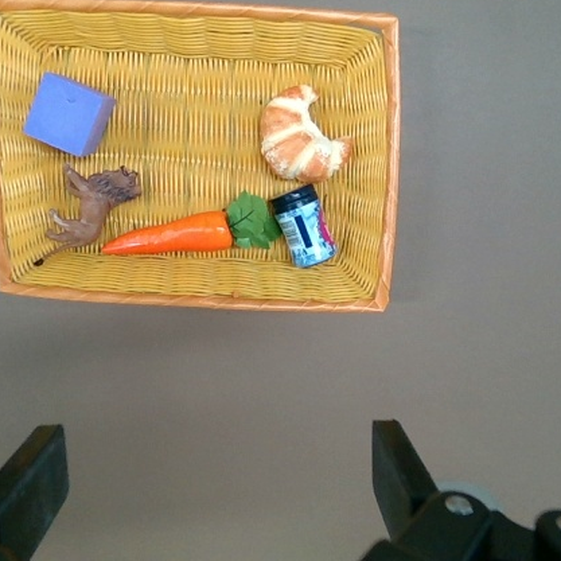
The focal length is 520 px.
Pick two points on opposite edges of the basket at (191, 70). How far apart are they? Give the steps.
Real size: about 28.5 cm
Edge pixels: (179, 305), (191, 2)
Size in the image = sqrt((191 - 179)^2 + (305 - 2)^2) = 303 px
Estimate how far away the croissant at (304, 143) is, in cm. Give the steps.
Real size: about 9.4 cm
Edge pixels: (271, 102), (330, 175)
Size in the image = sqrt((330 - 271)^2 + (175 - 102)^2) = 94 px
Depth = focal length * real size / size in the image = 520 * 9.4 / 94 = 52.0 cm
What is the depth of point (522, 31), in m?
0.543
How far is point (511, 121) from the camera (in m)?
0.556
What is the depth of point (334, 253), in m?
0.533
